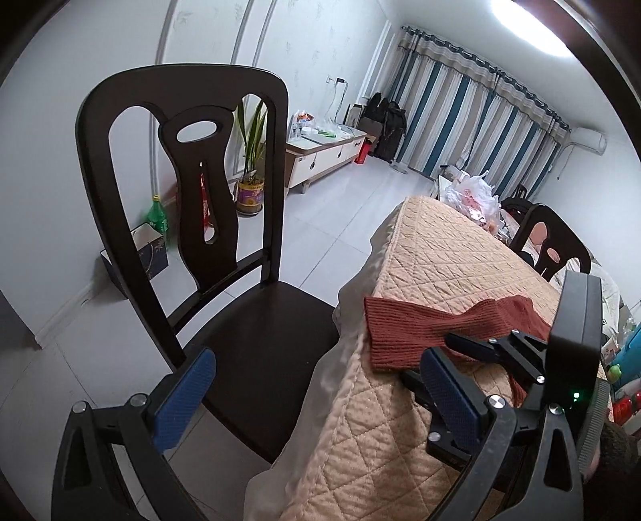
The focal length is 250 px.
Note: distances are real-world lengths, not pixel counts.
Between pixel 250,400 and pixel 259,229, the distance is 118 cm.
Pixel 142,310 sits 30 cm from the camera.
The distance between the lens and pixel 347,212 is 190 cm.
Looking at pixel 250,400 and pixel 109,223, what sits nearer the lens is pixel 109,223.
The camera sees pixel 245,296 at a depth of 59 cm.
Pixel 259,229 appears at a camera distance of 145 cm.
